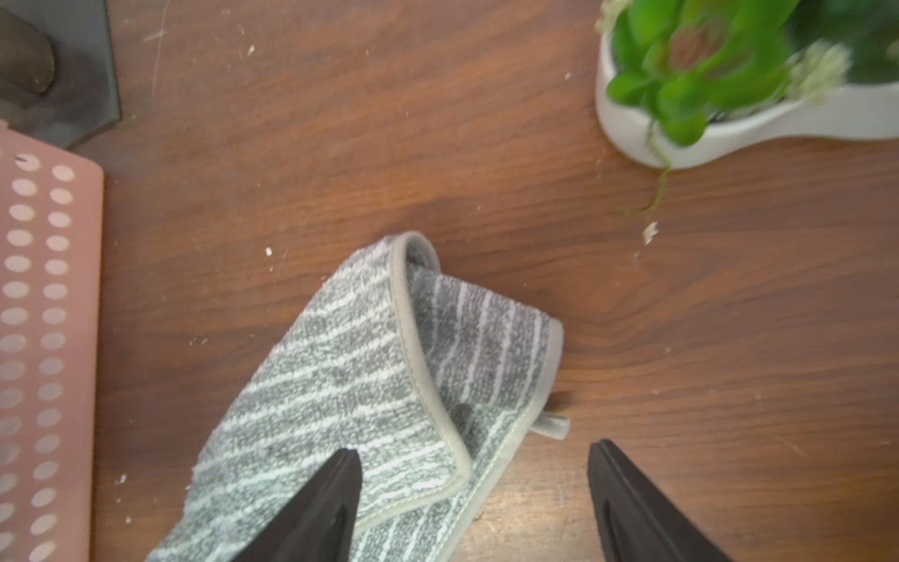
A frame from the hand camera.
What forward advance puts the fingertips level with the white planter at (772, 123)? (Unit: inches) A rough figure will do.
3
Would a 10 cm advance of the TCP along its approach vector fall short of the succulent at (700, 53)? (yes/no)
No.
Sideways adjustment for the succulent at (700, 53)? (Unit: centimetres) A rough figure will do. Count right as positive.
8
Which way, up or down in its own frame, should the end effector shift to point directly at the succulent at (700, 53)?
up
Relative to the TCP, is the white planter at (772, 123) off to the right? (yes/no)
Yes.
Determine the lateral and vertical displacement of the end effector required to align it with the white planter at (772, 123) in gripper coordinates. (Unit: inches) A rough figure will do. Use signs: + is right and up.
(5, 3)
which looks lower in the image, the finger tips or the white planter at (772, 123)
The finger tips.
